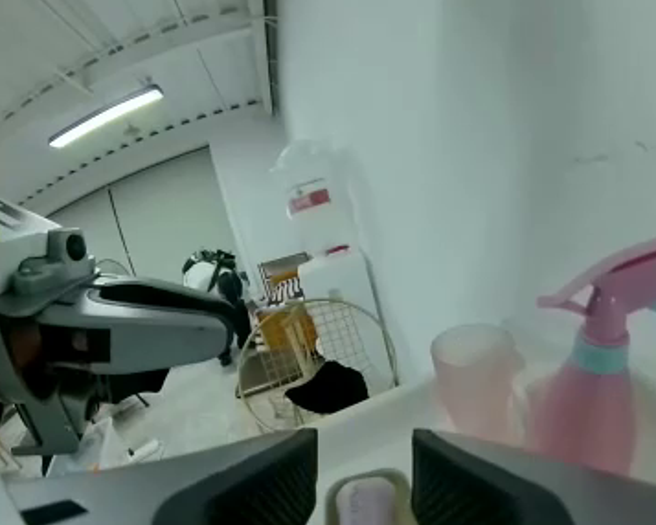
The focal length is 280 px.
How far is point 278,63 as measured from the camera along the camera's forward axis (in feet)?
8.31

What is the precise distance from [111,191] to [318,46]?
4203 millimetres

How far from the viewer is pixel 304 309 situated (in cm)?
126.1

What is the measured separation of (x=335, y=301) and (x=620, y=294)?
1.05 m

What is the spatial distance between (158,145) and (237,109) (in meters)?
1.24

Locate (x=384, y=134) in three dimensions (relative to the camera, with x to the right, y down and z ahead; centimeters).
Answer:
(13.9, -32.8, 67.6)

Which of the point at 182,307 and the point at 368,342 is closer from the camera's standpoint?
the point at 182,307

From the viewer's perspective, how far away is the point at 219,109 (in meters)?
3.62

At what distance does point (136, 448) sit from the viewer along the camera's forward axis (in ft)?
5.19

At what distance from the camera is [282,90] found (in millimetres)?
2763

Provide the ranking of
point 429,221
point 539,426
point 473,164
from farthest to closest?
point 429,221 → point 473,164 → point 539,426

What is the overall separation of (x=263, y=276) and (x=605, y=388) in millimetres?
4087

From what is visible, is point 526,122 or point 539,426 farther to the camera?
point 526,122

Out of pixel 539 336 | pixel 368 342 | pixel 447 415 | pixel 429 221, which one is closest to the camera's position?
pixel 447 415

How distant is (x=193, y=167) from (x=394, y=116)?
400.9 centimetres

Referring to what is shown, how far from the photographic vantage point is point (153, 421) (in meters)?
1.89

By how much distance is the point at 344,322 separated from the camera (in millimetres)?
1179

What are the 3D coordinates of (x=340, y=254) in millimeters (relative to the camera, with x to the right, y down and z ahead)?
(54, -36, 1187)

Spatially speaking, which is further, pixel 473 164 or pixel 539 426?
pixel 473 164

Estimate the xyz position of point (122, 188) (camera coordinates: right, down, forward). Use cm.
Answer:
(-308.8, -116.3, 373.5)

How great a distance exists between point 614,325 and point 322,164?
44.74 inches

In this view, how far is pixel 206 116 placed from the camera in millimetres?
3699

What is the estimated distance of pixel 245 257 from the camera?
406.9 centimetres
